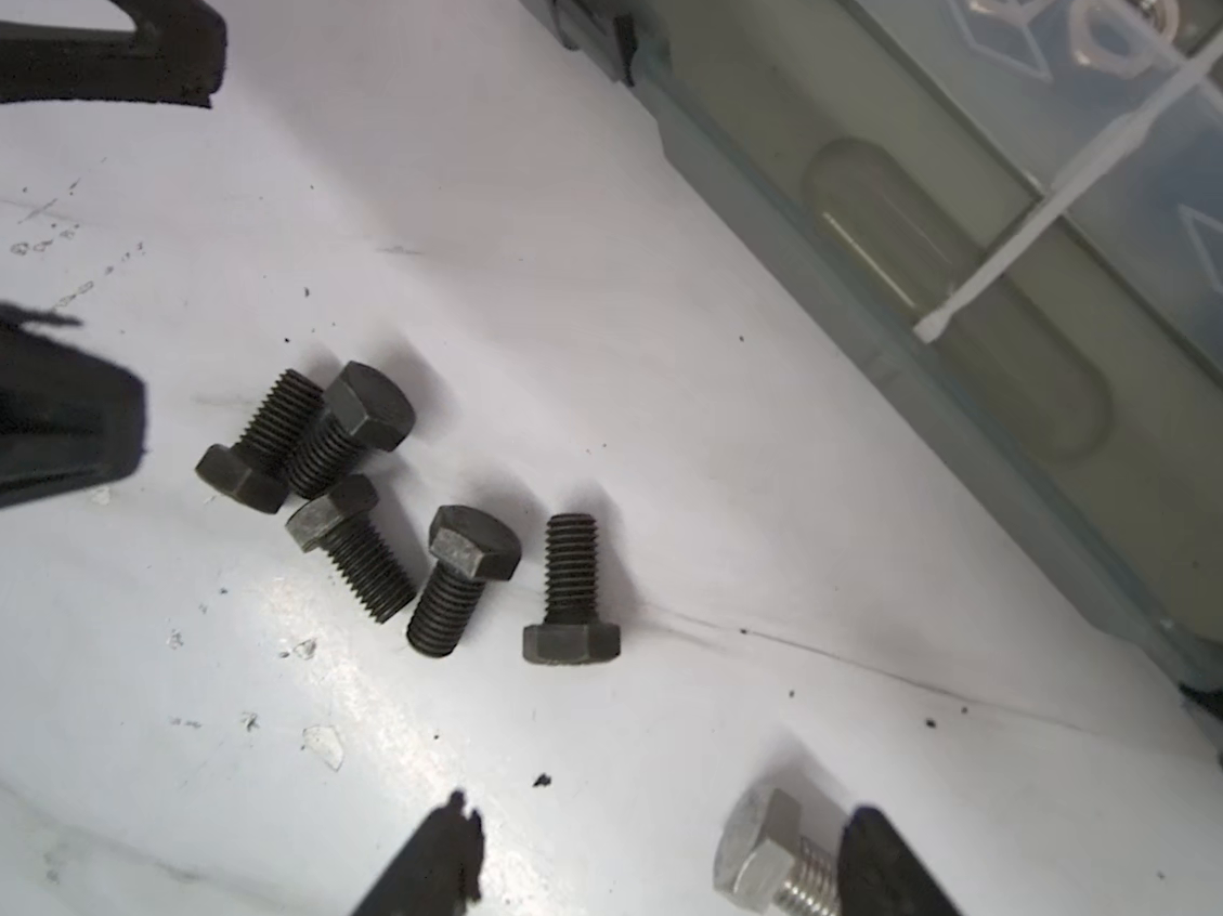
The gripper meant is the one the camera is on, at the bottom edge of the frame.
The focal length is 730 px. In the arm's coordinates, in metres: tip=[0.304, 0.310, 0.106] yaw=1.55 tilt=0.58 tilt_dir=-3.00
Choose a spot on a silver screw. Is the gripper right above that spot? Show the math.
Silver screw: at (772, 867)
Going straight down, the gripper lands at: (681, 681)
Offset right in the image ≈ 0.021 m
Offset up in the image ≈ -0.033 m
Image right, in the arm's axes = (cos(yaw), sin(yaw)) = (cos(1.55), sin(1.55)) = (0.021, 1.000)
Image up, in the arm's axes = (-sin(yaw), cos(yaw)) = (-1.000, 0.021)
Move = offset right × image right + offset up × image up = 0.021 × (0.021, 1.000) + (-0.033) × (-1.000, 0.021) = (0.033, 0.020) m
Goal = tip + move = (0.304, 0.310) + (0.033, 0.020) = (0.337, 0.330) m
Length of the move = √(0.033² + 0.020²) = 0.039 m
Lined up (within 0.02 m)? 0.039 ≥ 0.02, so no
